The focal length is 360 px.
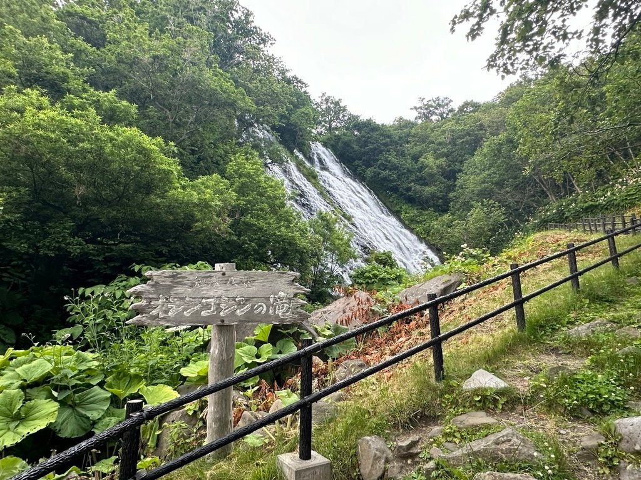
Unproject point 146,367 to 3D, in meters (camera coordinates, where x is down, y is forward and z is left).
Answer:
(1.55, 4.37, 2.10)

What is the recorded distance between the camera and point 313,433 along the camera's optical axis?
9.05ft

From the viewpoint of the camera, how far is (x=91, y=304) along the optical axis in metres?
6.16

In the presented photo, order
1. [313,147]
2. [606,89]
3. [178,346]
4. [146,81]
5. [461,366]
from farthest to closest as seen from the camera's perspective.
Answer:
1. [313,147]
2. [146,81]
3. [606,89]
4. [178,346]
5. [461,366]

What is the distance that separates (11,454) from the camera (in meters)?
3.36

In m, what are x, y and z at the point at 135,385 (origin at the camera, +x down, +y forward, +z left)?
(1.55, 3.83, 1.96)

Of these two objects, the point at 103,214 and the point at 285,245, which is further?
the point at 285,245

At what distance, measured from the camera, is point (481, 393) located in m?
2.95

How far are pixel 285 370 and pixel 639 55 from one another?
35.5 feet

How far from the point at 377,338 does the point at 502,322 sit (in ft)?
6.32

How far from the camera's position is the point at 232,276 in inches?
115

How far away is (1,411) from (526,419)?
13.6 feet

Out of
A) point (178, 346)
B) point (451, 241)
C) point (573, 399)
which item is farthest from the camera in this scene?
point (451, 241)

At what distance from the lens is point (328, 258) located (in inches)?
622

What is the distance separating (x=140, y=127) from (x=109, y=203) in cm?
597

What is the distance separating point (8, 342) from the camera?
25.1 ft

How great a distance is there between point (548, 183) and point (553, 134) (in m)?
22.9

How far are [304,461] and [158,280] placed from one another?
1715 millimetres

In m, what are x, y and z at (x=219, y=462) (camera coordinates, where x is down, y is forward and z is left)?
(1.63, 2.64, 0.74)

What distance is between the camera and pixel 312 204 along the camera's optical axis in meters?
23.0

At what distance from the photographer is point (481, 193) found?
32.3 metres

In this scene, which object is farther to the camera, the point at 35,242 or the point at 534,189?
the point at 534,189

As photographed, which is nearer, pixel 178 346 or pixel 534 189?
pixel 178 346
